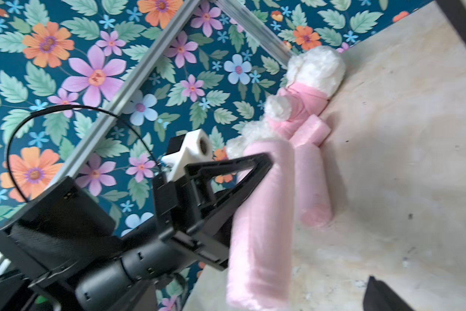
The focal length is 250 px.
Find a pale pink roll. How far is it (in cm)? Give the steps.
Location: (262, 226)
Edge pixels: (232, 224), (293, 226)
Size in the image = √((293 - 232)² + (226 - 224)²) = 61 px
Actual size ≈ 4.7 cm
Depth = focal length × actual size / size in the image = 250 × 4.7 / 61 = 19.3 cm
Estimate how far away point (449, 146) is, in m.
0.27
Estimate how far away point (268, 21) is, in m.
0.72
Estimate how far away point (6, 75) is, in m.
0.56
